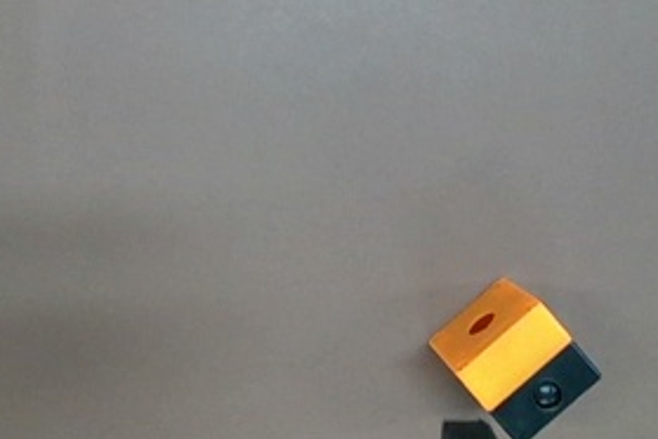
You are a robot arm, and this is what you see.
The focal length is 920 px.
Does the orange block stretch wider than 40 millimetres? Yes
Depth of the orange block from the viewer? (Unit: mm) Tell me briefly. Somewhere near 570 millimetres.
